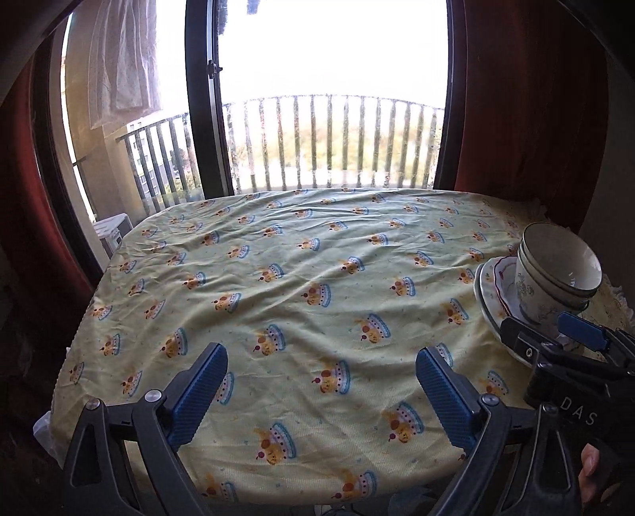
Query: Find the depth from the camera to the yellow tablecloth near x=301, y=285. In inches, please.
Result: Looks like 12.5 inches.
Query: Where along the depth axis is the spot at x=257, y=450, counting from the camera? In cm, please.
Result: About 16.7 centimetres from the camera.
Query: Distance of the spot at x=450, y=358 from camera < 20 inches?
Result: yes
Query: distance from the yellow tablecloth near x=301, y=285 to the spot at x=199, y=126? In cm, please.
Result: It's about 57.8 centimetres.
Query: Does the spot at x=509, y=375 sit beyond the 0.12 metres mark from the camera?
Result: yes
